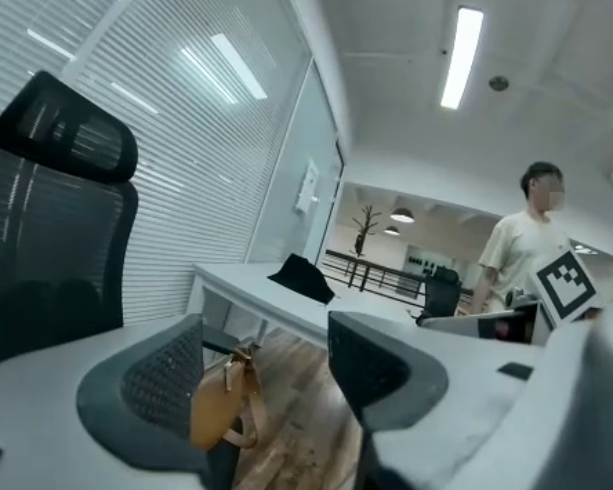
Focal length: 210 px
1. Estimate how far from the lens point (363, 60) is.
207.3 cm
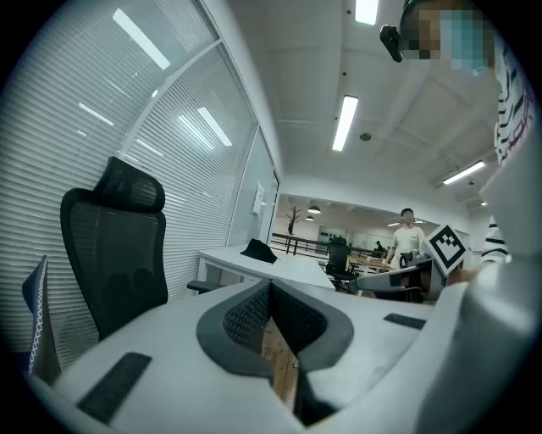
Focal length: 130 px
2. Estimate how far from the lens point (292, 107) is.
207.6 cm
